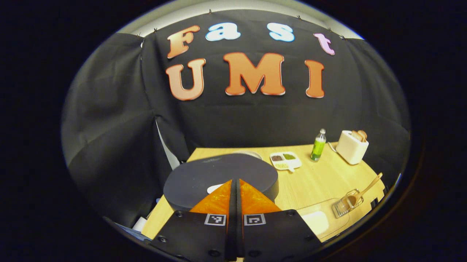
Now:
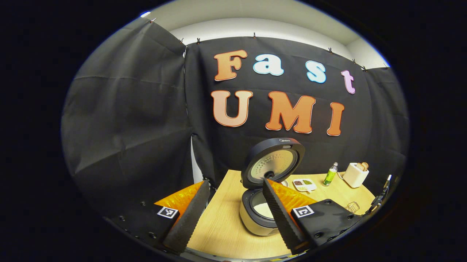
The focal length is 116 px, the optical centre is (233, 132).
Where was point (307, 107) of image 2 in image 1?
[274, 65]
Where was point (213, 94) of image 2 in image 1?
[167, 71]
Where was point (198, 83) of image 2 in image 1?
[153, 64]
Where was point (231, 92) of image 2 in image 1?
[184, 65]
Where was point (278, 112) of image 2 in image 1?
[238, 74]
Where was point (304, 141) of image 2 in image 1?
[278, 105]
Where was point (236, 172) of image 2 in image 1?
[204, 150]
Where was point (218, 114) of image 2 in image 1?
[175, 90]
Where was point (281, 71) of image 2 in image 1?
[238, 34]
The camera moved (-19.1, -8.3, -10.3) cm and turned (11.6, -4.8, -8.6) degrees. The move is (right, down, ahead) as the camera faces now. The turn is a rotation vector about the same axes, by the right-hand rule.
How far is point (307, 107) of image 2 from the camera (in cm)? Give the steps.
In image 1: (274, 65)
Lens distortion: too large to triangulate
Estimated depth ≈ 72.0 cm
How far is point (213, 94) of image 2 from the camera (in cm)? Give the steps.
In image 1: (167, 71)
Lens distortion: too large to triangulate
Estimated depth ≈ 87.6 cm
